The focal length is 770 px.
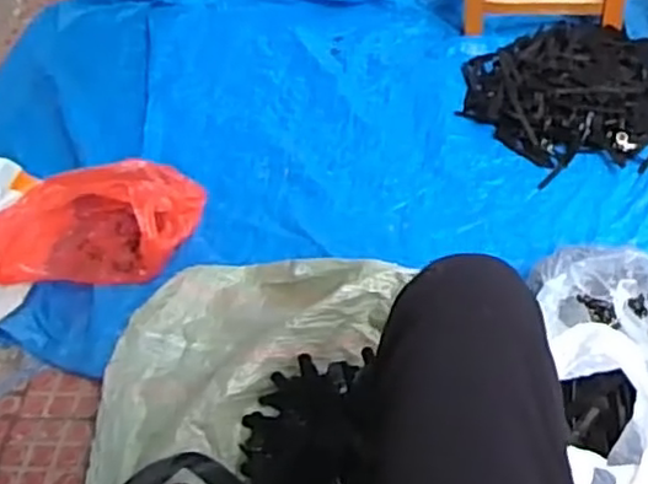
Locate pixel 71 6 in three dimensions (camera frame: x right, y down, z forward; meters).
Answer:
(-0.527, -0.493, 1.758)

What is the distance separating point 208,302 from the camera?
3.908 feet

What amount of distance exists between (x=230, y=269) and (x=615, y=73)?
2.594 feet

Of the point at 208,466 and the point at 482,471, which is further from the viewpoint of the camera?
the point at 208,466

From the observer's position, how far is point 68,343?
3.941 ft

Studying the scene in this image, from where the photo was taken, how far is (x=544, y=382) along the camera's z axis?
58.1cm

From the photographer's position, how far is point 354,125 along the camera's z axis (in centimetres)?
146.4

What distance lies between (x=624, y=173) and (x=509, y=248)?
269mm

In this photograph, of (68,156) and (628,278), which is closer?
(628,278)

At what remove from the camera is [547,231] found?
1.228 meters

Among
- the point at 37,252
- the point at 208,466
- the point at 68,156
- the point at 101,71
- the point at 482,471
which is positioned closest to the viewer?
the point at 482,471

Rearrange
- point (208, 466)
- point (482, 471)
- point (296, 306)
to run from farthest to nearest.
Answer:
1. point (296, 306)
2. point (208, 466)
3. point (482, 471)

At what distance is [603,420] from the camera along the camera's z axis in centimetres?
91.6

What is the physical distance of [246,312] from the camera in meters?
1.173

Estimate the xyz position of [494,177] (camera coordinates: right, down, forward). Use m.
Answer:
(0.300, -0.113, 1.344)

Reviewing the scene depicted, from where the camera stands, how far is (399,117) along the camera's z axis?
1.452 m

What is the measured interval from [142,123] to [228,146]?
0.193 m

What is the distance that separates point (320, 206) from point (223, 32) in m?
0.553

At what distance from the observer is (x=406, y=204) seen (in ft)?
4.333

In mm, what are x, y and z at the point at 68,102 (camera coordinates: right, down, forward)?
(-489, -265, 1585)

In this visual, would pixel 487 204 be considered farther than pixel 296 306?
Yes

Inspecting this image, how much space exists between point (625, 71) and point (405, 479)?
113.0cm

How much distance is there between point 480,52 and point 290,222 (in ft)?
1.793
